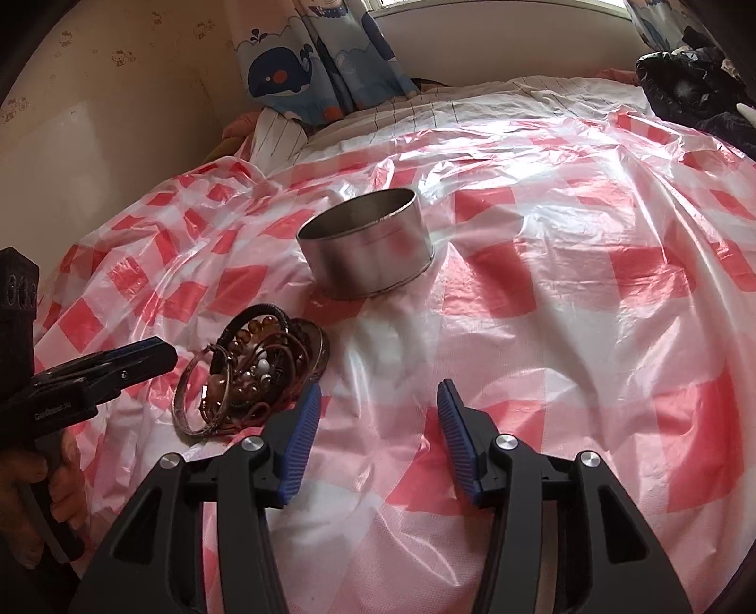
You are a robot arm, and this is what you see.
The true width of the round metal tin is 3.5 inches.
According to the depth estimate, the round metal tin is 7.2 inches from the camera.
